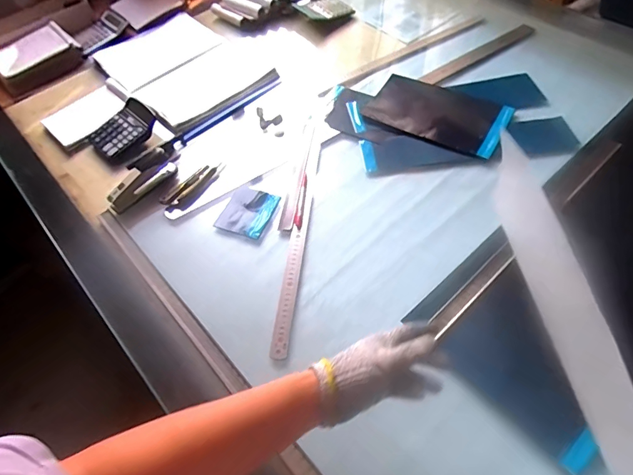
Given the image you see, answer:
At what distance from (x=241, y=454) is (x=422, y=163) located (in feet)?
2.225

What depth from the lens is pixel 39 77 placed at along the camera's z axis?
1.201 meters

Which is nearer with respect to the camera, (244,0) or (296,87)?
(296,87)

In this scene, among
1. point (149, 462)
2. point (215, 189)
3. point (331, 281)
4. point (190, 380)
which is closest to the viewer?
point (149, 462)

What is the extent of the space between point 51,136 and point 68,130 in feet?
0.199

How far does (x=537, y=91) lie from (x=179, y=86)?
2.956 feet

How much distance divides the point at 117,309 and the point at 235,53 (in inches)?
32.60

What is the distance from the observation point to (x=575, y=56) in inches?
40.18

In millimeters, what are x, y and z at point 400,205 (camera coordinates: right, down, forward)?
(163, -62, 806)

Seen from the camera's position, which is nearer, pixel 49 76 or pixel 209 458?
pixel 209 458

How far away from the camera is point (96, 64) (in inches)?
49.77

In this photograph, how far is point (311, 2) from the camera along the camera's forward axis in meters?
1.348

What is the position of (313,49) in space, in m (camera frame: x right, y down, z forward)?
(-0.009, -0.591, 1.311)

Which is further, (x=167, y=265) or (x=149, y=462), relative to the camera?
(x=167, y=265)

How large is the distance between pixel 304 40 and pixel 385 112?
1.731 feet

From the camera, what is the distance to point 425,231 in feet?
2.522

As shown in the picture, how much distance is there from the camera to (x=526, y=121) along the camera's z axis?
2.977 feet

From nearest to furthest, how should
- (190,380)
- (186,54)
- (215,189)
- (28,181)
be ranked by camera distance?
(190,380) → (215,189) → (28,181) → (186,54)

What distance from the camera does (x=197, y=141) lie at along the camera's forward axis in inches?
37.28

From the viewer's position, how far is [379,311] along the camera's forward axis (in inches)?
26.92

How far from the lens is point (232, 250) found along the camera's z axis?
75.9 centimetres

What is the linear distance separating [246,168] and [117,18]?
1.058 meters

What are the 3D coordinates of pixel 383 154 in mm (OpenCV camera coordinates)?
(144, -177, 888)
